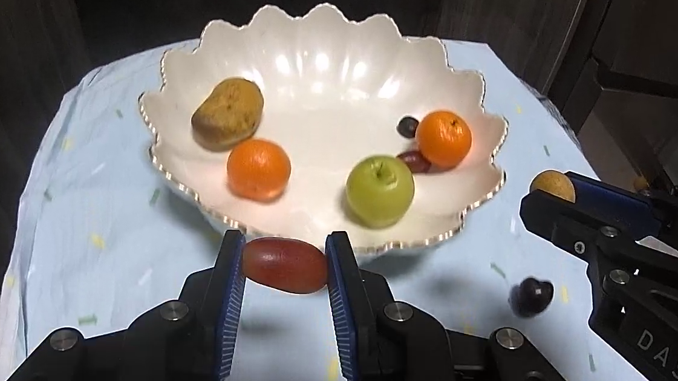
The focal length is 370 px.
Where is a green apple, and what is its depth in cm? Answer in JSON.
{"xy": [380, 190], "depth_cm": 23.8}
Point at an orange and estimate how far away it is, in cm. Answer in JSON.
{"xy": [258, 169], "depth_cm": 25.1}
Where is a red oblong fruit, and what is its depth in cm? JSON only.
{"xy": [286, 262], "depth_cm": 10.7}
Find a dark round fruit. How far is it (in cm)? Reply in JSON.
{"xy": [529, 296], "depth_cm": 20.3}
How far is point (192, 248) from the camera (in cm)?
25.0
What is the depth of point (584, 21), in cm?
53.2
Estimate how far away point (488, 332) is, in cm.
20.4
